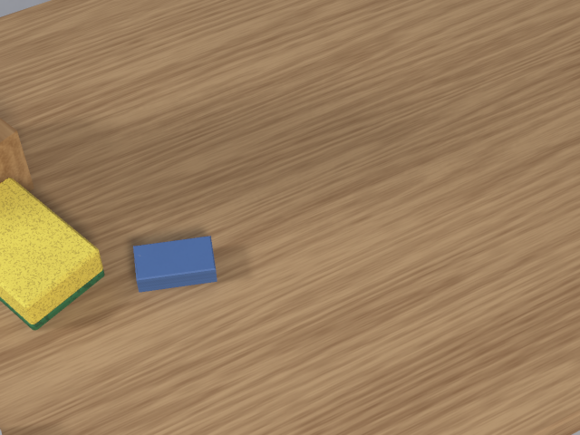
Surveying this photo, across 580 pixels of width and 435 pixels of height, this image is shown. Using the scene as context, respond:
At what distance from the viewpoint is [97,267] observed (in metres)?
0.710

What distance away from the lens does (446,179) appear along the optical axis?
77.1 cm

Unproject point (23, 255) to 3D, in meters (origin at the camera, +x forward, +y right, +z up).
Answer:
(0.698, -0.170, -0.024)

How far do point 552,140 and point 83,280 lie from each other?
347 mm

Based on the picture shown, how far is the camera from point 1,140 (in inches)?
28.26

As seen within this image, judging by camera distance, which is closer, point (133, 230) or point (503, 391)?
point (503, 391)

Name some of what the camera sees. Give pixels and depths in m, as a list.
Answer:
- sponge (41, 257): 0.697 m

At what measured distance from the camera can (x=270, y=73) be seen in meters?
0.838

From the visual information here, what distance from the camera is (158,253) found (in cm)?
71.5

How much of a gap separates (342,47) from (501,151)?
15.5cm

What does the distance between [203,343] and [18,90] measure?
0.882 feet

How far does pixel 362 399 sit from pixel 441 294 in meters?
0.094

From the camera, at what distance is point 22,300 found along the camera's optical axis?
677mm

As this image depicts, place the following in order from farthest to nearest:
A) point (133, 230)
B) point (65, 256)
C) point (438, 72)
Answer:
point (438, 72) > point (133, 230) > point (65, 256)

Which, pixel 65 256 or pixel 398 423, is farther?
pixel 65 256

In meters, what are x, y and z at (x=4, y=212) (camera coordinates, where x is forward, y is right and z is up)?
(0.720, -0.187, 0.003)

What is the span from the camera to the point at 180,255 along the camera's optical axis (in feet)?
2.343

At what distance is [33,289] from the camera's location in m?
0.682
